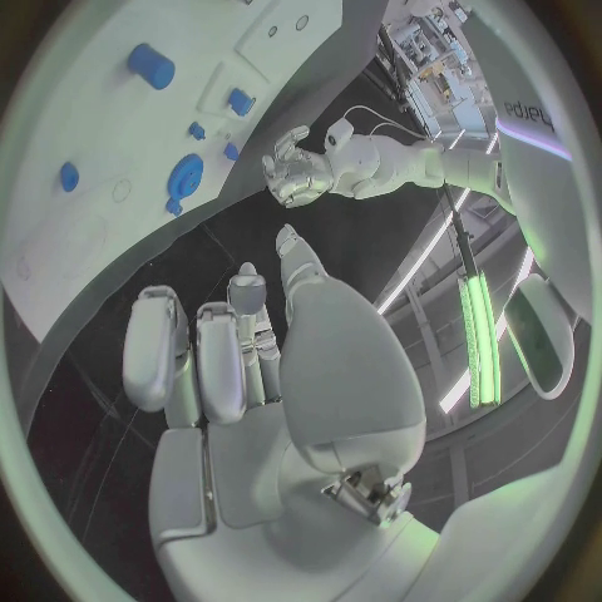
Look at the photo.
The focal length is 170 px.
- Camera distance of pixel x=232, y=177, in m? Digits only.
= 0.357
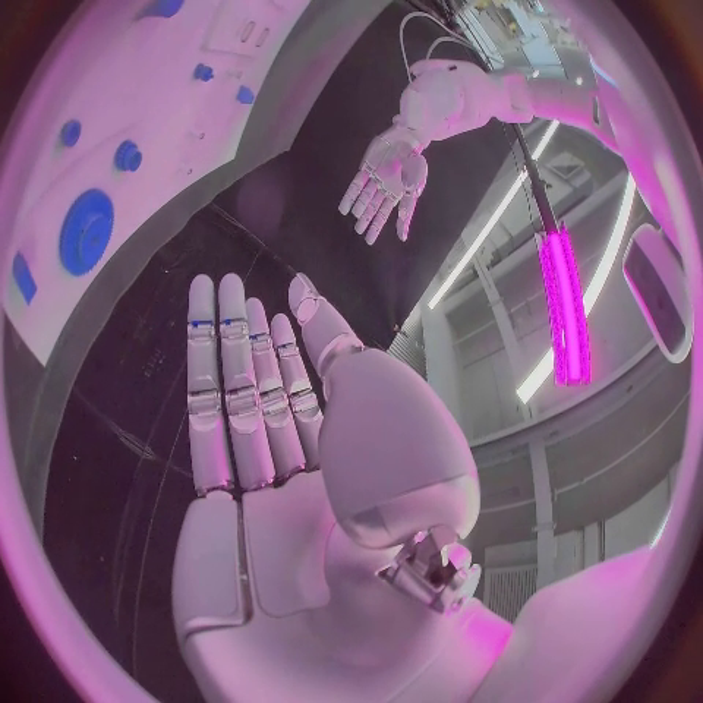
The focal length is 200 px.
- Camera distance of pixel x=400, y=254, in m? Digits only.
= 1.122
